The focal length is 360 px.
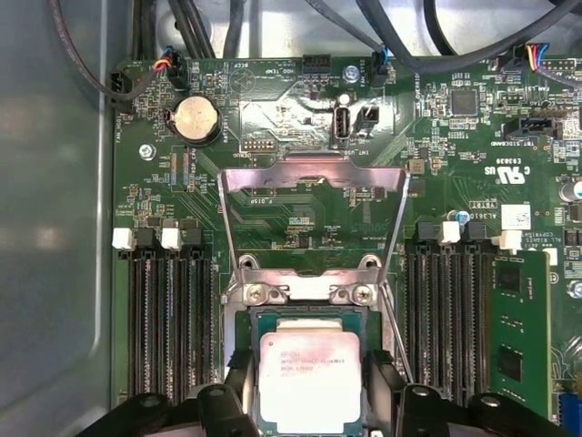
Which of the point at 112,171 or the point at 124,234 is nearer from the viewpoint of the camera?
the point at 124,234

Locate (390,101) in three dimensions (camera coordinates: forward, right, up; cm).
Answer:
(16.5, 4.7, 5.6)

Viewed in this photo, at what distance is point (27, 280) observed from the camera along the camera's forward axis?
116 millimetres

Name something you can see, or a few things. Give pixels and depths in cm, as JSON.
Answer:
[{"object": "cpu", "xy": [309, 379], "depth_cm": 15.3}]

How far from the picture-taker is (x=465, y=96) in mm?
164

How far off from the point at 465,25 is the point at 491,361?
0.159 m

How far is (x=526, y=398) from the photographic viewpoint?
13.4 centimetres

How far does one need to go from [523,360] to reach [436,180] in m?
0.080

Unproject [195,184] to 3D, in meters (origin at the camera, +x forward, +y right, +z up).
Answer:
(0.166, -0.043, 0.017)

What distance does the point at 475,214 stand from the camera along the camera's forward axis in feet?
0.534

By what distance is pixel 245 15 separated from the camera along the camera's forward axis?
0.602 ft

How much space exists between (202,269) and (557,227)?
16.2cm

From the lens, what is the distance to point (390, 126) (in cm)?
16.5

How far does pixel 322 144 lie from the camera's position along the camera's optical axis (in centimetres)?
16.5

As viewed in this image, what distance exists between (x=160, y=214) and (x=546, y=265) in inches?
6.16

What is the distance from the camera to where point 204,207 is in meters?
0.165
